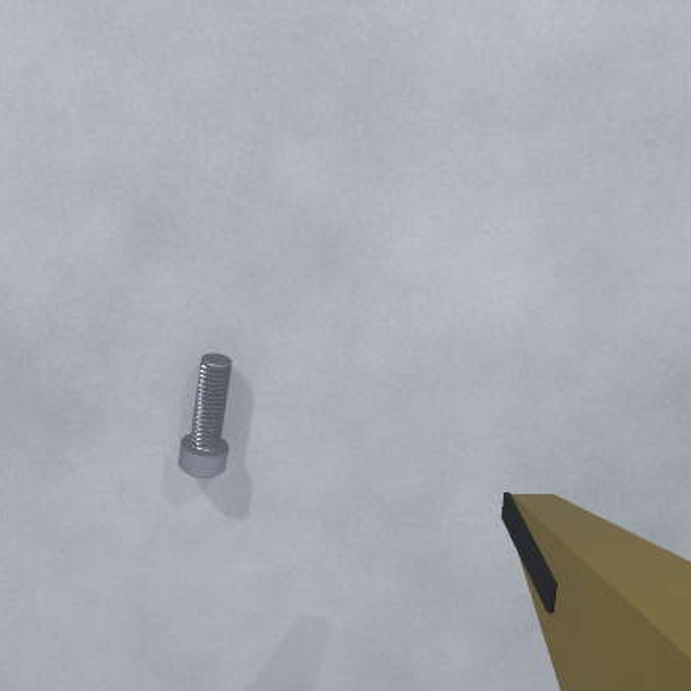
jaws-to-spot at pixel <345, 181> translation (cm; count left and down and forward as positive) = (-1.7, -3.8, 4.3)
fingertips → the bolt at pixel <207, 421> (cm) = 3.7
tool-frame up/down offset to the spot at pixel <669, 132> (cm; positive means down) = -4.7
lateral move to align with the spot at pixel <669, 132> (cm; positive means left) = -7.4
